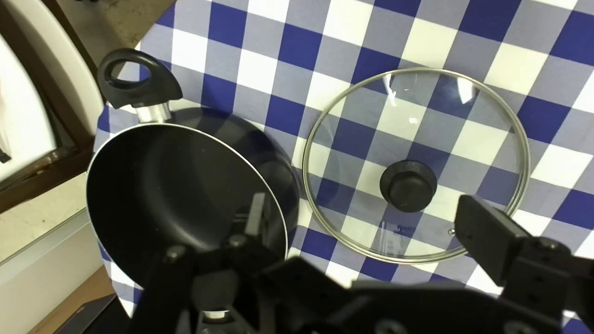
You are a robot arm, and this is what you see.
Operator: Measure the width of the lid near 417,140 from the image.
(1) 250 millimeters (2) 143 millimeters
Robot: 1
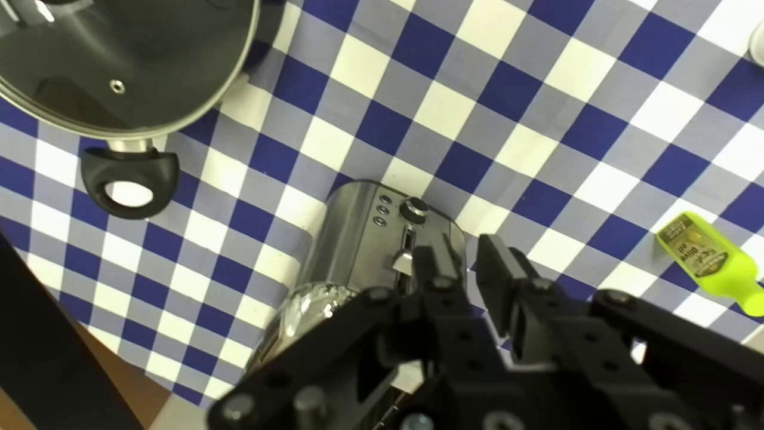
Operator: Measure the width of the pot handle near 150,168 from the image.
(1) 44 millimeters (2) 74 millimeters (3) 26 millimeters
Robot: 2
